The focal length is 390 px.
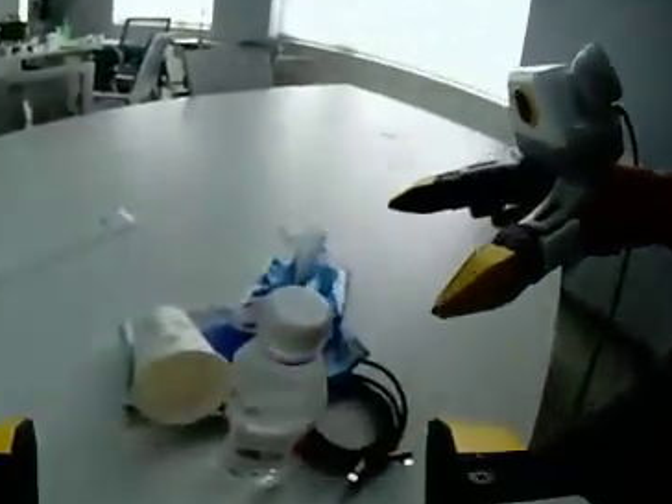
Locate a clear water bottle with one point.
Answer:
(274, 388)

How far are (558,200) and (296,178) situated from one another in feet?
1.940

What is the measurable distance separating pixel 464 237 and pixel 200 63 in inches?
53.17

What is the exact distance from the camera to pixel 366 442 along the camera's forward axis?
331 mm

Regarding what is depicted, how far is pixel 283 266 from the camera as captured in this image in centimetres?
50.1

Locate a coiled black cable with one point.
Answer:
(372, 407)

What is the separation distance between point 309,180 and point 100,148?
49.0 centimetres

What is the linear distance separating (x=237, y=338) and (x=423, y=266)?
33.5 centimetres

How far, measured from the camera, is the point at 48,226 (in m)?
0.485

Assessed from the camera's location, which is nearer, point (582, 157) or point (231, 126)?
point (582, 157)

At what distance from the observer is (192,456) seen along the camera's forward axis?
277 mm

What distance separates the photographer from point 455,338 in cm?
47.9

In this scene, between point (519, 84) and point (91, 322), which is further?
point (91, 322)

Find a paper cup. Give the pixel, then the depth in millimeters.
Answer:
[168, 362], 262 millimeters

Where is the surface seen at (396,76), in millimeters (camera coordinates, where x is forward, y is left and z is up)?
(2379, -433, 1134)

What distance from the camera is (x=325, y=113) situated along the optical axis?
4.121 ft

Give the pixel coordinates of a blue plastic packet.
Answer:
(338, 301)

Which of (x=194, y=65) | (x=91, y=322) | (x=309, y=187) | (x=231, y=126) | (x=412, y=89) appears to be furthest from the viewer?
(x=412, y=89)

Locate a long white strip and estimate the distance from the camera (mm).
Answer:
[30,255], 421 mm

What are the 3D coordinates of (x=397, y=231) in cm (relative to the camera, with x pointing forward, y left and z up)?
(67.2, -10.8, 3.4)

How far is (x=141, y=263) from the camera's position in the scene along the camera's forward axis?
0.468m

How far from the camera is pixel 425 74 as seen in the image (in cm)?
227.2
